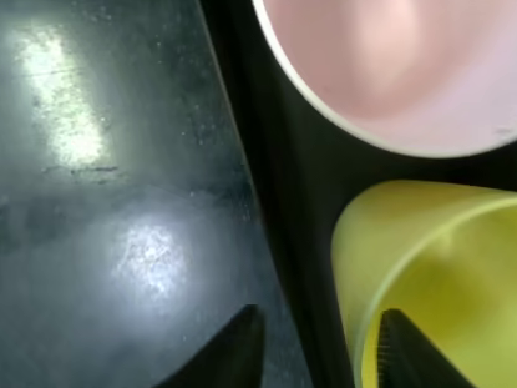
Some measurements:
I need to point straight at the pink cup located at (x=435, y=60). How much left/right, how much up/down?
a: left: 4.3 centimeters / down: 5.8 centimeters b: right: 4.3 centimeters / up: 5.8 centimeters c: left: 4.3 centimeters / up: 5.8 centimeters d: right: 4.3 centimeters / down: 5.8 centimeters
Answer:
b
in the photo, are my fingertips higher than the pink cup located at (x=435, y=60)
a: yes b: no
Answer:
b
